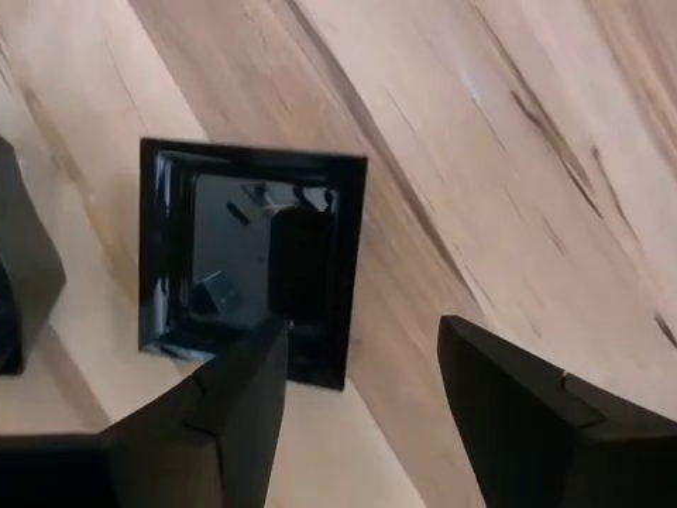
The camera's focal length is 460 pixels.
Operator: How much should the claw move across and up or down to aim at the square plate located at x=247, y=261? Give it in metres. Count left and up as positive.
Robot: 0.033, 0.009
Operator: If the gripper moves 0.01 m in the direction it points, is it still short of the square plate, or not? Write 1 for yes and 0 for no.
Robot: 1
